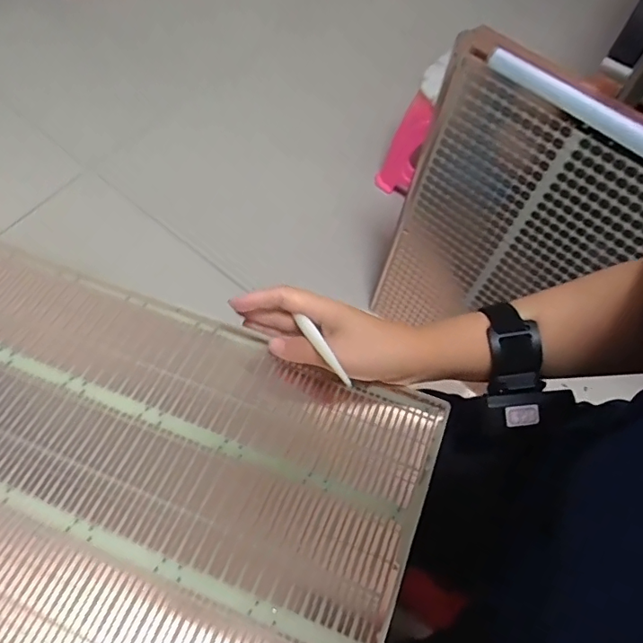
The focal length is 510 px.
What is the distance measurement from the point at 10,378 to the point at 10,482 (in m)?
0.087

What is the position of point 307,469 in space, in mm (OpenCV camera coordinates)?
(-10, 111, 373)

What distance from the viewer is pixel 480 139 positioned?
0.595m

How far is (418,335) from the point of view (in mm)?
386

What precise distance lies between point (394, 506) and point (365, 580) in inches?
2.13

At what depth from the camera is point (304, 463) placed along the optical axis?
1.231 feet

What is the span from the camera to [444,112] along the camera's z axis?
0.604m

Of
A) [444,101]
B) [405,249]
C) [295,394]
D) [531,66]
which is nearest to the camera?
[295,394]

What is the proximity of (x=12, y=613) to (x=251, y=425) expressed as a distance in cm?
19.4

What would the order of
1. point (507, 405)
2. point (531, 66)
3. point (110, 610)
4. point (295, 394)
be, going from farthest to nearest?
point (531, 66) → point (295, 394) → point (507, 405) → point (110, 610)

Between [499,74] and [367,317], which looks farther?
[499,74]

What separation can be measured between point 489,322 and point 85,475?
12.61 inches

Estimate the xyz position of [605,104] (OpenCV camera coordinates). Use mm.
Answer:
(274, -208, 498)

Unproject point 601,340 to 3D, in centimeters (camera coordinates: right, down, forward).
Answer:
(20.6, 1.5, 37.0)

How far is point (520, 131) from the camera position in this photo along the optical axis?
55.9 cm

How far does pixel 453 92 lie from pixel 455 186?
0.117 metres

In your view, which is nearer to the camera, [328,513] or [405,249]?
[328,513]

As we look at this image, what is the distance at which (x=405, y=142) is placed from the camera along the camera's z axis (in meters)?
0.991

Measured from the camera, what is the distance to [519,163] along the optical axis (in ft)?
1.917

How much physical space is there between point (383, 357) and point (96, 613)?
0.863 ft

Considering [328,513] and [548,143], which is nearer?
[328,513]

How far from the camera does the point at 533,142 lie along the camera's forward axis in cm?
55.7

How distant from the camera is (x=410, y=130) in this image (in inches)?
38.00
